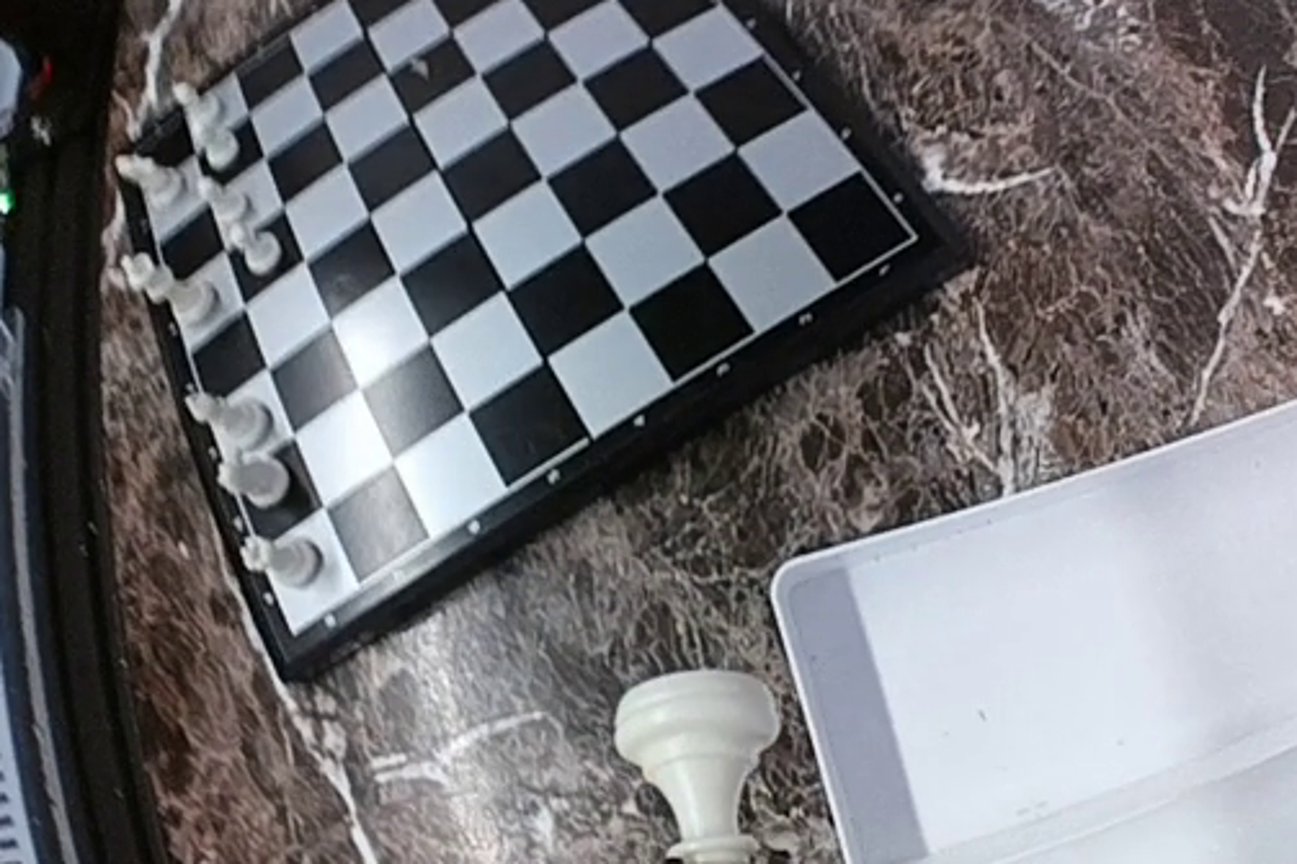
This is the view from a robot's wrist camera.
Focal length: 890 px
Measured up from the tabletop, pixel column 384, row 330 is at 1.6 cm.
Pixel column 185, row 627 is 0.0 cm above the tabletop.
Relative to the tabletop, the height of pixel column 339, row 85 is 1.6 cm.
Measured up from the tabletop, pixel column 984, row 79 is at 0.0 cm.
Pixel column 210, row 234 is 1.6 cm above the tabletop.
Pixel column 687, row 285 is 1.6 cm above the tabletop.
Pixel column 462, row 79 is 1.6 cm above the tabletop.
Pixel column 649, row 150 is 1.6 cm above the tabletop.
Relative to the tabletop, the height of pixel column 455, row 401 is 1.6 cm.
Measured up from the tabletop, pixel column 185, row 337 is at 1.6 cm.
